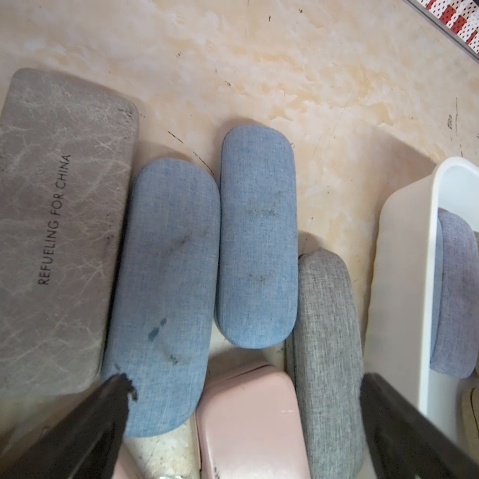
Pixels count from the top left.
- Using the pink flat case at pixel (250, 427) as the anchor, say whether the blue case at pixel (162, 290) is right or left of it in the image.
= left
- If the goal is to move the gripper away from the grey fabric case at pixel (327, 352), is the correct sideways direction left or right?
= left
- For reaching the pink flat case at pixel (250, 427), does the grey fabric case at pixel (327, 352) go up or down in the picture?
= down
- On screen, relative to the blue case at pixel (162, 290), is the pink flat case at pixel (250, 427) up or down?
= down
